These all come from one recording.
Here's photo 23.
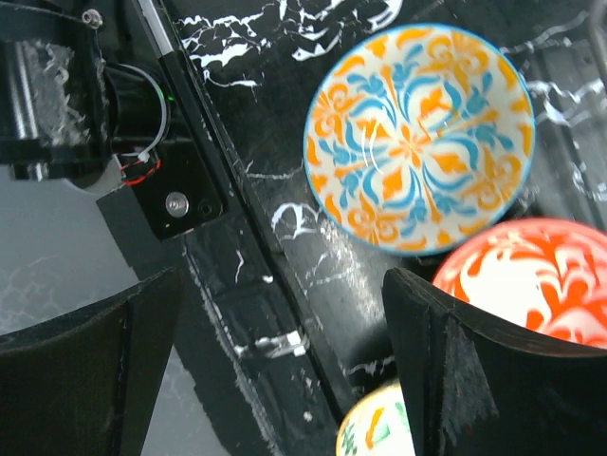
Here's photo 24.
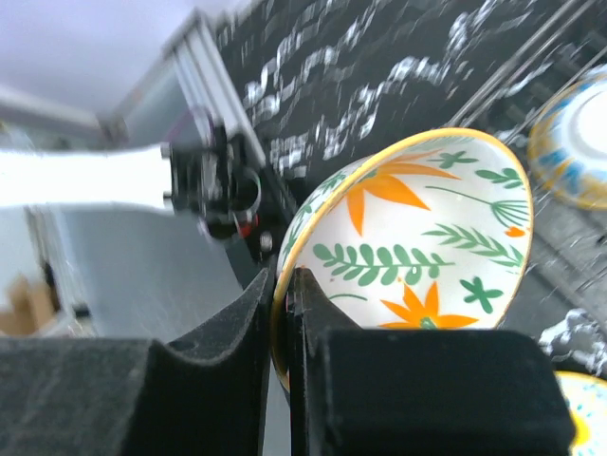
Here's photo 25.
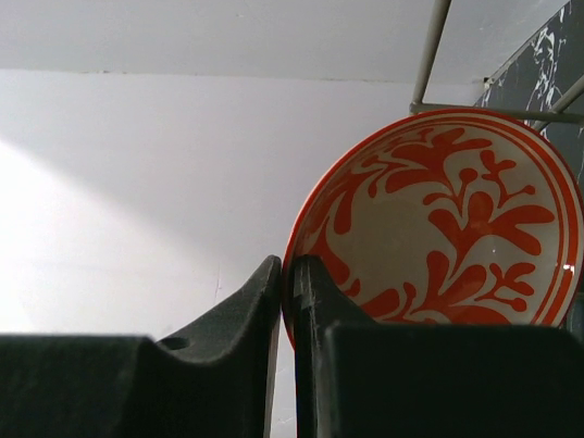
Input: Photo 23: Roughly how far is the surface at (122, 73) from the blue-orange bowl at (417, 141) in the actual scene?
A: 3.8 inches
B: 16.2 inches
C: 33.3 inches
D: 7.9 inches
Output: D
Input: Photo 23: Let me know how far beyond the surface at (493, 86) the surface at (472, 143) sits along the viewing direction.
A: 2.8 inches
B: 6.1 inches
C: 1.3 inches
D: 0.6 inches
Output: C
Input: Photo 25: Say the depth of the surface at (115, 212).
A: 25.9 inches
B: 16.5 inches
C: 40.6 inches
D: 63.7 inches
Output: A
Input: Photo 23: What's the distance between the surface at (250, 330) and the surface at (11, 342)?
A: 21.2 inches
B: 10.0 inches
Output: B
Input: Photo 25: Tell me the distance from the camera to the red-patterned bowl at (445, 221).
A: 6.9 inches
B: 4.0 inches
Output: A
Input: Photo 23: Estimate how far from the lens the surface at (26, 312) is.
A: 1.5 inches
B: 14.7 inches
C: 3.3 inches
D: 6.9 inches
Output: B
